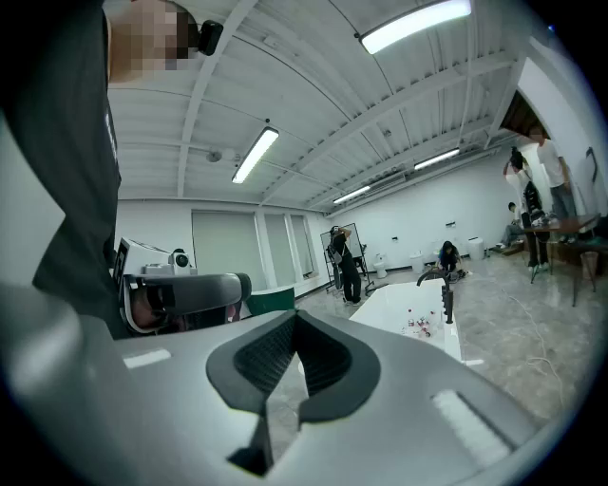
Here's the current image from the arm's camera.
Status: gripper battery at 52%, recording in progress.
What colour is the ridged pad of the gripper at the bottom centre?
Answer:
Black
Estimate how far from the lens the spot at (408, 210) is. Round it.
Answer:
13 ft
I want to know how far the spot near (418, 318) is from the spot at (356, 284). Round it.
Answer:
5 ft
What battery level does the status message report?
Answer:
52%
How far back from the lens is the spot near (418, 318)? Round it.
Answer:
4 ft
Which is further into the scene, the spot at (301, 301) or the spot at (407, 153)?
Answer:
the spot at (301, 301)
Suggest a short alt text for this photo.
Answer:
Fisheye gripper view of people in a white room
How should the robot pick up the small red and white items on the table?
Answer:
Close the gripper gently on one item at a time, so the others aren't knocked away.
